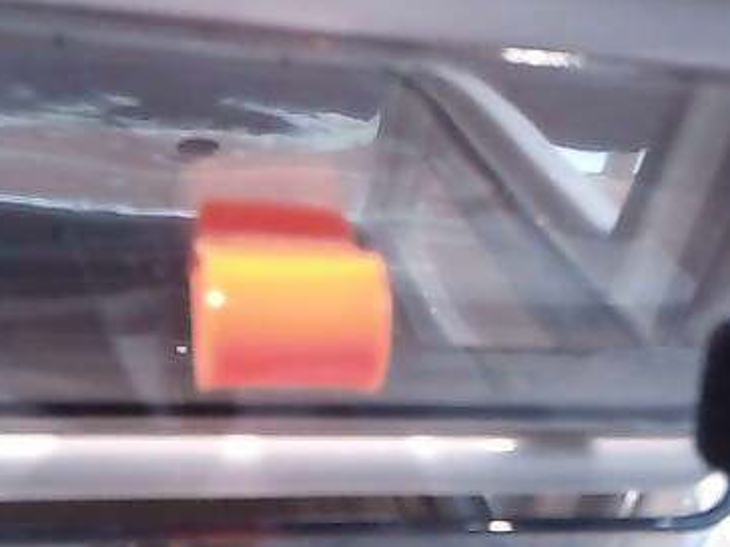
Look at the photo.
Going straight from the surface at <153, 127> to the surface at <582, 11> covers 0.039 m.
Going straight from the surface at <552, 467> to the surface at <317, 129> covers 0.049 m.
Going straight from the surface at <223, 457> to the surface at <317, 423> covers 0.012 m.
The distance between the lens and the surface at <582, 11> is 0.083 m.
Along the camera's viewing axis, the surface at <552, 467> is 0.106 m out.
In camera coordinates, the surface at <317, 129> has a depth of 0.087 m.
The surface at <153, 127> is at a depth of 0.083 m.
